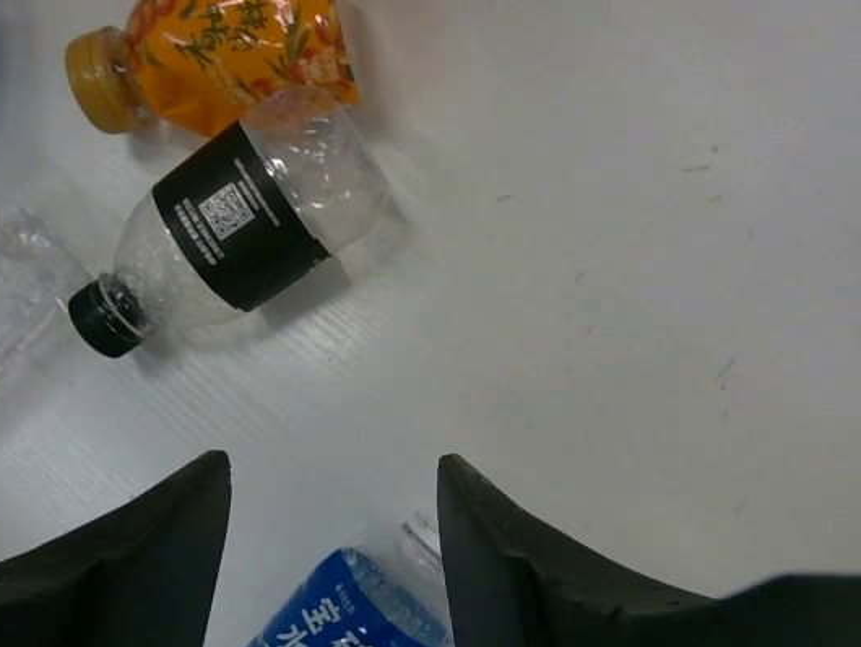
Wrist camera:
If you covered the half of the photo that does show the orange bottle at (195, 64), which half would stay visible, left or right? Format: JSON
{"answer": "right"}
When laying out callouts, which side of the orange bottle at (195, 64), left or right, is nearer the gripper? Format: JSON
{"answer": "right"}
